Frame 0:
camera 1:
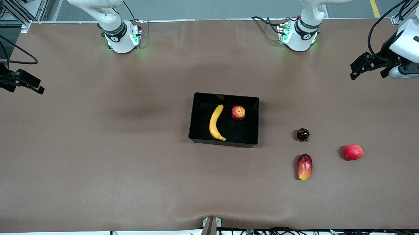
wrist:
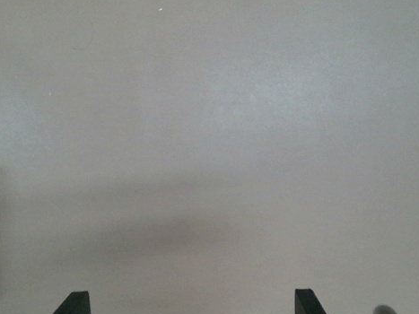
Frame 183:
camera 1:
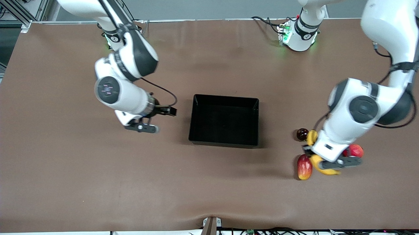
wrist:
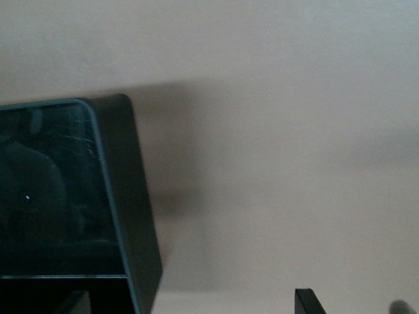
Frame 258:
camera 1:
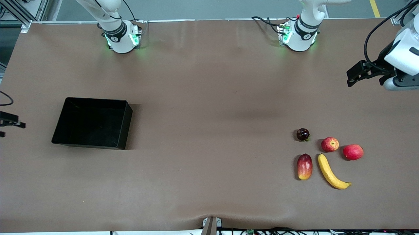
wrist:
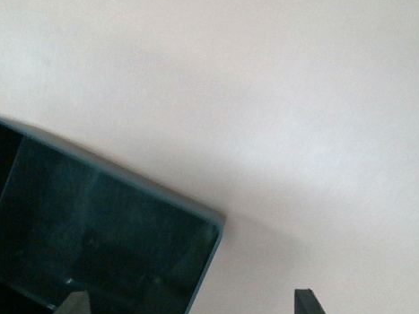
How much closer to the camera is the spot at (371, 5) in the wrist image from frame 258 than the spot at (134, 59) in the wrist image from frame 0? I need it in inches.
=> 7.8 inches
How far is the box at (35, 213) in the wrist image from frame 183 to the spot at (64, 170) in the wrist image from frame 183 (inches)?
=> approx. 2.7 inches
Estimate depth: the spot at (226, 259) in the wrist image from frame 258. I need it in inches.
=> approx. 16.8 inches
